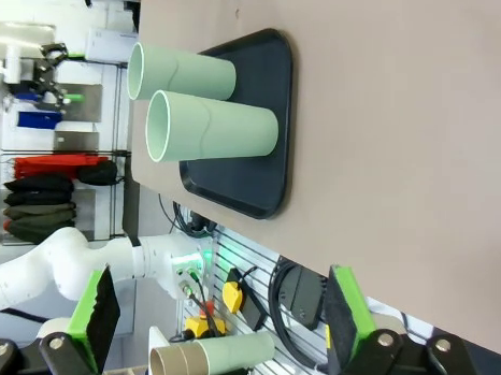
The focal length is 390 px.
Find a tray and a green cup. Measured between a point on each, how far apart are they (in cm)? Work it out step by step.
Tray: at (246, 185), depth ≈ 58.2 cm
Green cup: at (189, 127), depth ≈ 44.1 cm
Offset in the image plane ≈ 10.6 cm
Depth offset = 58.2 - 44.1 = 14.1 cm
Straight-line distance = √(offset in the image plane² + depth offset²) = √(10.6² + 14.1²) = 17.6 cm
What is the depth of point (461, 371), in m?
0.079
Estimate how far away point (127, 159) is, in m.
4.367
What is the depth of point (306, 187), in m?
0.461
